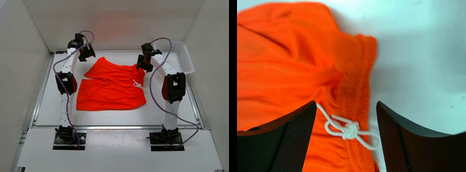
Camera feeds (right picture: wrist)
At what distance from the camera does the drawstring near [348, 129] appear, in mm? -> About 239 millimeters
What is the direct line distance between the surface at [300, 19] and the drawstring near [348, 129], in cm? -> About 18.0 centimeters
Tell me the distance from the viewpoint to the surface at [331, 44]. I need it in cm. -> About 17.4 centimeters
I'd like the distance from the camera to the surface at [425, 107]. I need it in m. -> About 0.239 meters
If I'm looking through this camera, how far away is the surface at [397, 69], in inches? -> About 8.5 inches
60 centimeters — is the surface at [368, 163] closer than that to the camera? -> Yes
